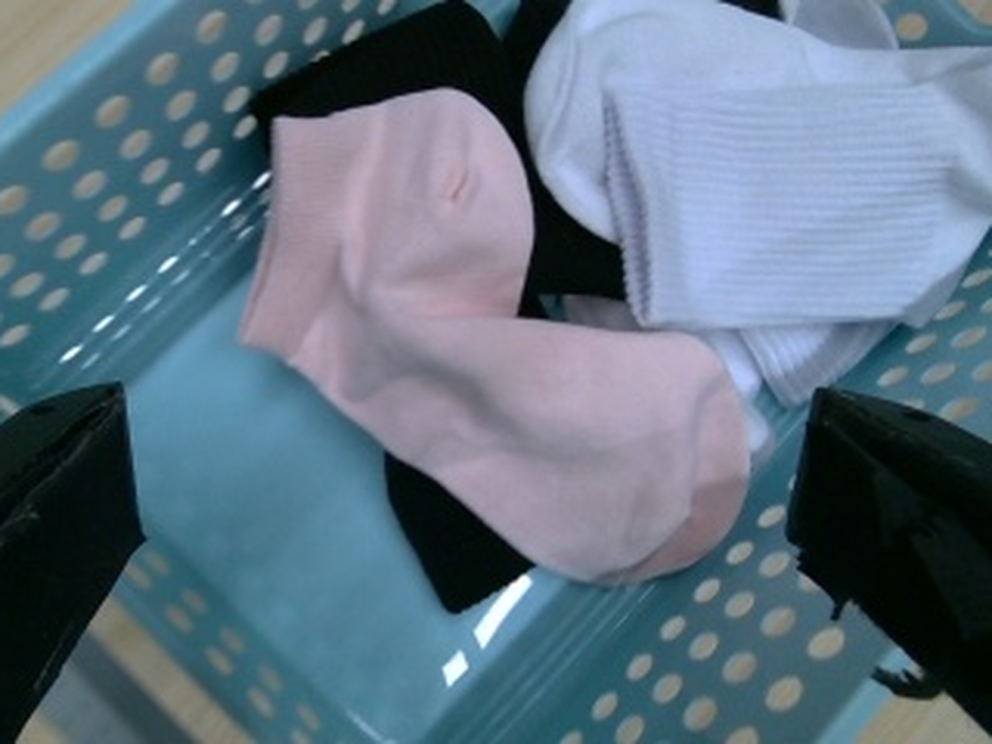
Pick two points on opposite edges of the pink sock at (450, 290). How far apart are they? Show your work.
Actual size ≈ 16.6 cm
Endpoints: (274, 156), (735, 507)
Size in pixels = √((735 - 274)² + (507 - 156)²) = 579 px
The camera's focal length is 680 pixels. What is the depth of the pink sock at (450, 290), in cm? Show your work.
Depth = focal length · actual size / size in pixels = 680 · 16.6 / 579 = 19.5 cm
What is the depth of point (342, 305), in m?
0.190
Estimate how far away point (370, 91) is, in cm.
18.9
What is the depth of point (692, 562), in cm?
20.6
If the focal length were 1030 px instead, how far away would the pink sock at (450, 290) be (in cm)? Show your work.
Depth = focal length · actual size / size in pixels = 1030 · 16.6 / 579 = 29.5 cm
